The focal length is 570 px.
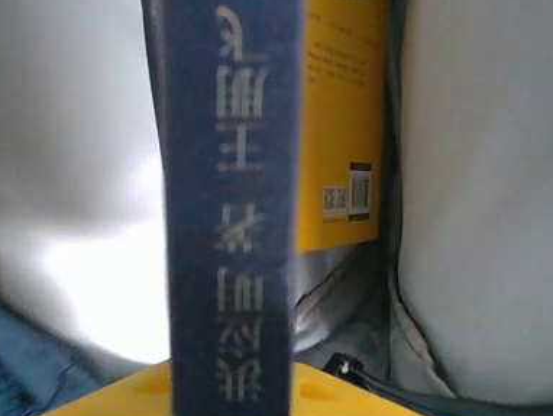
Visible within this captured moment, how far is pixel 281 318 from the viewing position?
4.9 centimetres

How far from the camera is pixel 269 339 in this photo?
4.9cm

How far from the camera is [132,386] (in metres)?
0.079

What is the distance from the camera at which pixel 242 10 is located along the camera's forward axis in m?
0.042

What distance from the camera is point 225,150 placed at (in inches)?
1.75

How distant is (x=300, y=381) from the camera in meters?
0.082

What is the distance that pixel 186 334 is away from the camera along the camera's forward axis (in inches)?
1.90

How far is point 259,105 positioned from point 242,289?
15 millimetres

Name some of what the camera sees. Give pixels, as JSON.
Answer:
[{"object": "yellow book", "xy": [346, 48]}]

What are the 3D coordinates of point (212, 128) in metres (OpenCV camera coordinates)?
(-0.005, -0.006, 0.044)

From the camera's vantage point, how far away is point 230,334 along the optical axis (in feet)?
0.160

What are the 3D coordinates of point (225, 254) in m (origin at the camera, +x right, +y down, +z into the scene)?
(-0.004, 0.004, 0.047)
